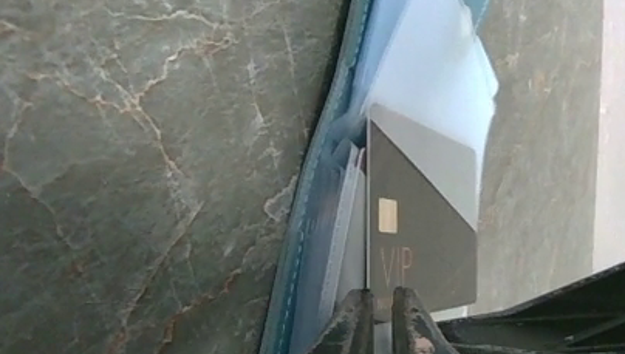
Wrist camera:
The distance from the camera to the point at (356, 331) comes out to 11.4cm.
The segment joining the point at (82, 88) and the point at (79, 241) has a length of 2.3cm.
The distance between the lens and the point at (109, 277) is 11.0cm.
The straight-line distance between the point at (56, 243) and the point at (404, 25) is 11.2cm.
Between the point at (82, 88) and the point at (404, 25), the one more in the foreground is the point at (82, 88).
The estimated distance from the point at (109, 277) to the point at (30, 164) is 2.3cm.
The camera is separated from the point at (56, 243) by 10.1cm.
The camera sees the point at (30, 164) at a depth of 9.7cm.
